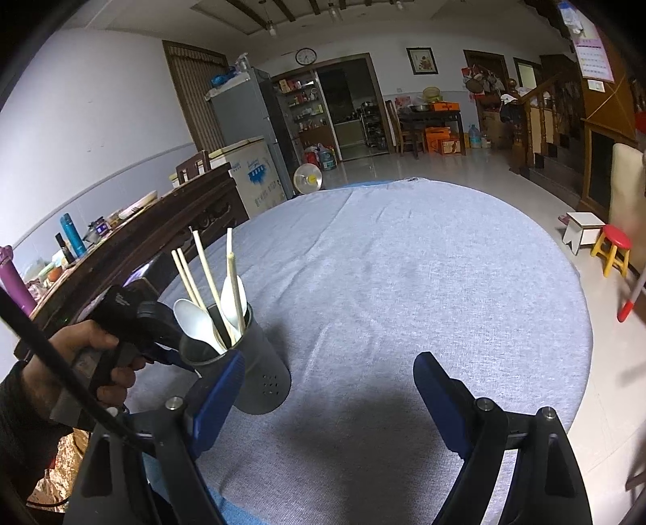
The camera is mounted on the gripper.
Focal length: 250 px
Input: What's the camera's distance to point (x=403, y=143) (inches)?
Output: Depth: 145.6 in.
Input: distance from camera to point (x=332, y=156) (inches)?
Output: 156.3 in from the camera.
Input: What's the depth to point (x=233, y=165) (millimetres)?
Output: It's about 1653 mm away.
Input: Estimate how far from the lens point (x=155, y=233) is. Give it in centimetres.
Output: The depth is 54.4 cm.
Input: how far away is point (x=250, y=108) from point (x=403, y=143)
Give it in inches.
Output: 105.4 in or so.
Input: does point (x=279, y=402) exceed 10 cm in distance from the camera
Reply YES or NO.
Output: YES
